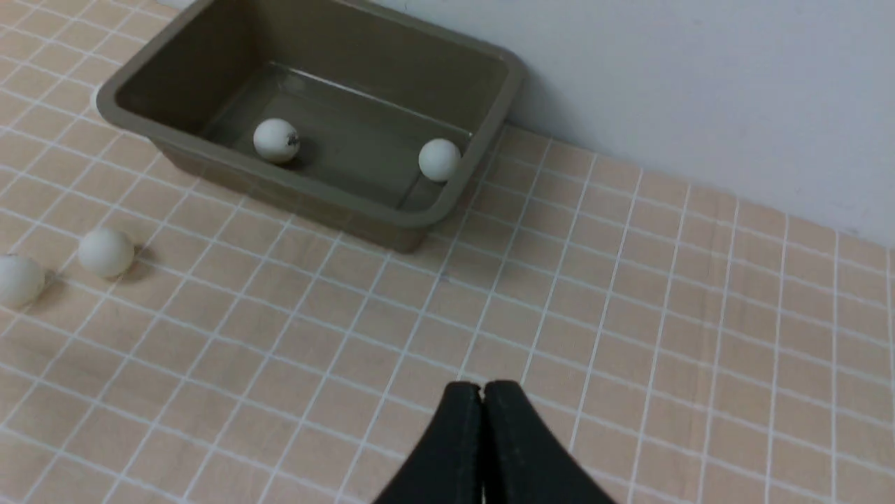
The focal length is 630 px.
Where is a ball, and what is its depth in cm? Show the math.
Pixel: (439, 152)
Endpoints: (428, 179), (447, 140)
Size in the image = sqrt((447 - 428)^2 + (179 - 140)^2) = 43 px
Actual size ≈ 3.9 cm
Distance = focal length * actual size / size in the image = 630 * 3.9 / 43 = 57.1 cm
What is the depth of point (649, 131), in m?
0.60
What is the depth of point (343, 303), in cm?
51.9
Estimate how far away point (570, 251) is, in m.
0.57
